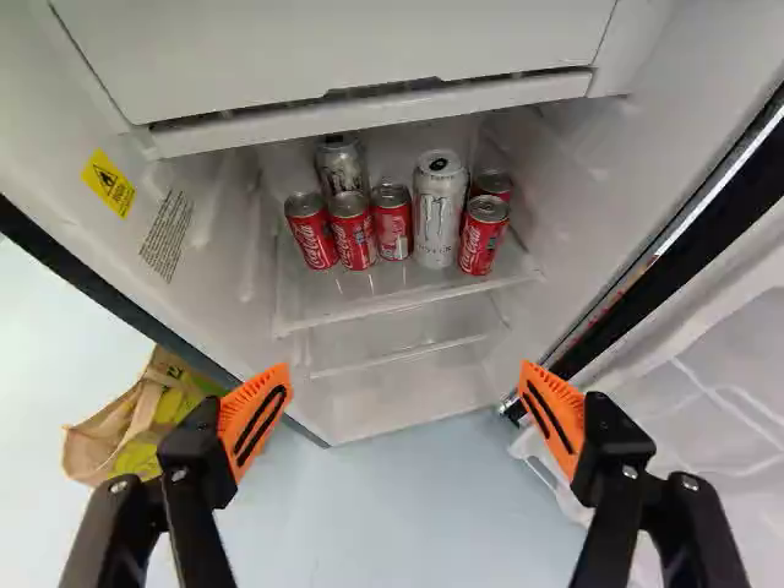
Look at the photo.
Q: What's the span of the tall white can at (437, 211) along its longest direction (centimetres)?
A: That's around 15.6 cm.
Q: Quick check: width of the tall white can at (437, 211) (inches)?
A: My estimate is 2.4 in.
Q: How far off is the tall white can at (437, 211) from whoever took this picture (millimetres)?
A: The camera is 358 mm from the tall white can at (437, 211).
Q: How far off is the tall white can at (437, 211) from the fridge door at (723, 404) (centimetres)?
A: Somewhere around 31.9 cm.
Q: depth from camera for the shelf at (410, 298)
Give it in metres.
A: The shelf at (410, 298) sits about 0.414 m away.
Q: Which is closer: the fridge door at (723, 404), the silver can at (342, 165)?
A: The fridge door is nearer the lens.
